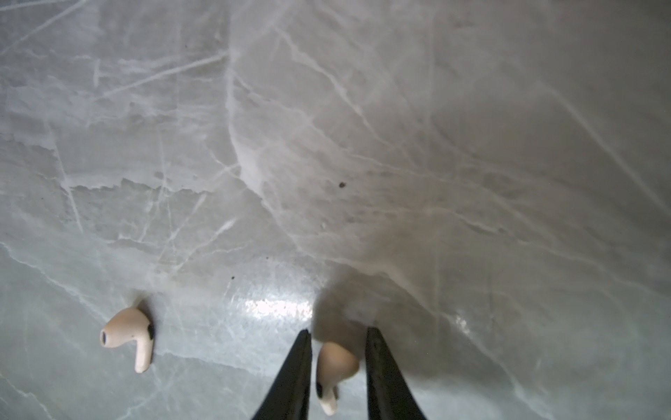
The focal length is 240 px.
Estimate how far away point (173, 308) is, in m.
0.11
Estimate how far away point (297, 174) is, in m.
0.09
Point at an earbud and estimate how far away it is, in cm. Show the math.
Location: (129, 326)
Endpoints: (110, 320), (152, 352)
Apparent size = sqrt((152 - 110)^2 + (352 - 320)^2) = 53 px
Actual size ≈ 2.5 cm
Distance = focal length * actual size / apparent size = 240 * 2.5 / 53 = 11.3 cm
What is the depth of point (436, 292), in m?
0.09
